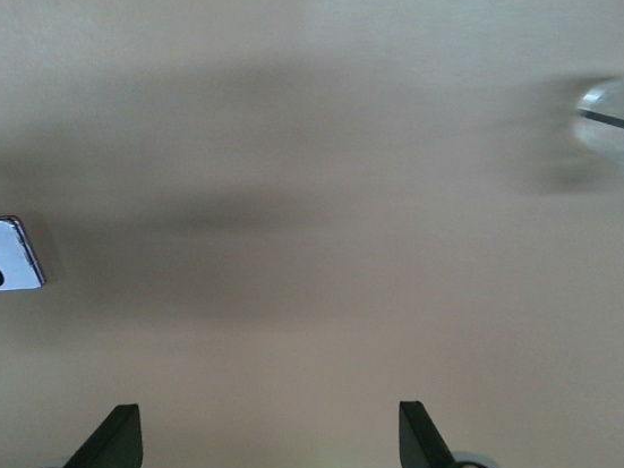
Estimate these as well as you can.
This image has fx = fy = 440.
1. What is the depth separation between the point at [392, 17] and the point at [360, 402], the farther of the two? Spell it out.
Seventeen centimetres.
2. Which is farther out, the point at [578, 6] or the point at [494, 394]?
The point at [494, 394].
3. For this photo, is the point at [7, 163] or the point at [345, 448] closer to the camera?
The point at [7, 163].
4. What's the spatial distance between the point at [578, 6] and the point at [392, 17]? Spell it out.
Fourteen centimetres.
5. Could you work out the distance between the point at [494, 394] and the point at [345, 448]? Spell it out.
Twenty centimetres.
